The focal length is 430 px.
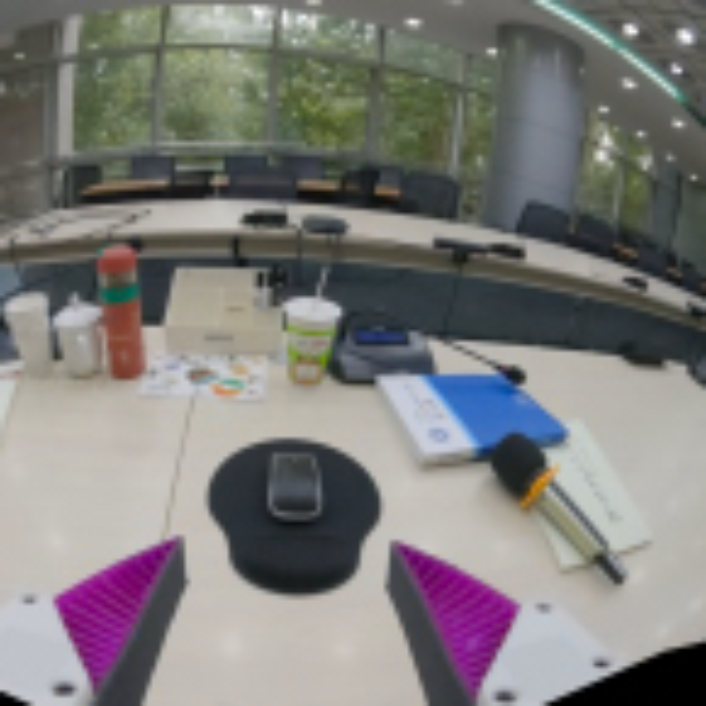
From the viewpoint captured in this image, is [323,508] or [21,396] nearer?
[323,508]

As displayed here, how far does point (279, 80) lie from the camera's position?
14.801 ft

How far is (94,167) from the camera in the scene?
392.5 cm

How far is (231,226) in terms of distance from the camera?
178.8 centimetres

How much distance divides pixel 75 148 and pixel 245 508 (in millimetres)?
5710

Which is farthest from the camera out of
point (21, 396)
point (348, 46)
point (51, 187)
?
point (348, 46)

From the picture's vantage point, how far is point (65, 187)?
3.852 m

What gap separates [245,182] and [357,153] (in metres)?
3.167

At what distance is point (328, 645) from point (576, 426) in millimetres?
594

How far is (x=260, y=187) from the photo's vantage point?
8.571 ft

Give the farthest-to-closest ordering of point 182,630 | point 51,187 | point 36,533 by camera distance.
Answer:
point 51,187
point 36,533
point 182,630

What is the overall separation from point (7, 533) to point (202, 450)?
289 mm

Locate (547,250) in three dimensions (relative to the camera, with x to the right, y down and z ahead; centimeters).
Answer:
(132.8, -69.9, 260.1)

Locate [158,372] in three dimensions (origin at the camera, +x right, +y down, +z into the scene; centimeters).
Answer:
(-33.6, 3.0, 68.6)

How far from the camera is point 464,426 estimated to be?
64.0 cm

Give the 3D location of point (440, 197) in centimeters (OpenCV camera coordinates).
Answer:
(73.7, -125.8, 324.7)

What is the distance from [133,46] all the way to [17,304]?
5.302 meters

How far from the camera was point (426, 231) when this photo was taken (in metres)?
2.252

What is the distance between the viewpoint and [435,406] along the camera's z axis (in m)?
0.681

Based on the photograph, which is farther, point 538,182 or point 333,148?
point 333,148

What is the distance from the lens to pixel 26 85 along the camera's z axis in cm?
322.2

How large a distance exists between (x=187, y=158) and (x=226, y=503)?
533.1 centimetres

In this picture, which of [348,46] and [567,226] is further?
[348,46]
